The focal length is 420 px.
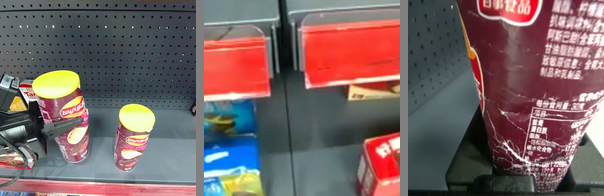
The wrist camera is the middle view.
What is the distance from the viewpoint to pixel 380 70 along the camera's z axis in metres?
0.27

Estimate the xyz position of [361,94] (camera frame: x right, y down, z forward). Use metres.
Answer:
(0.098, -0.007, 0.682)

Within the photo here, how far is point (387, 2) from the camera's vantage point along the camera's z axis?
0.26m

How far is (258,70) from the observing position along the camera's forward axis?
26.3cm

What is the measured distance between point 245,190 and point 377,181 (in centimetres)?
17.2

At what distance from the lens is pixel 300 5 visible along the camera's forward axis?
0.26 metres

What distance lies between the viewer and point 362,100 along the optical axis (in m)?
0.69

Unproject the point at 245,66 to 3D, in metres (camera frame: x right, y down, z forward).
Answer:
(-0.035, -0.020, 0.261)

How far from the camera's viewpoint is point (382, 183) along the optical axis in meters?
0.53

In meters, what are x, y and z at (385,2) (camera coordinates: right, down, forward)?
(0.052, -0.060, 0.255)

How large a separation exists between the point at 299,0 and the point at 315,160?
16.59 inches

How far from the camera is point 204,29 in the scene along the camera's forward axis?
26.9 cm

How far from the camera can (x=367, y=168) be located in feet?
1.83

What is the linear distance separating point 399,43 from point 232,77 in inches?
4.22

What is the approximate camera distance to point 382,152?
54.1 cm
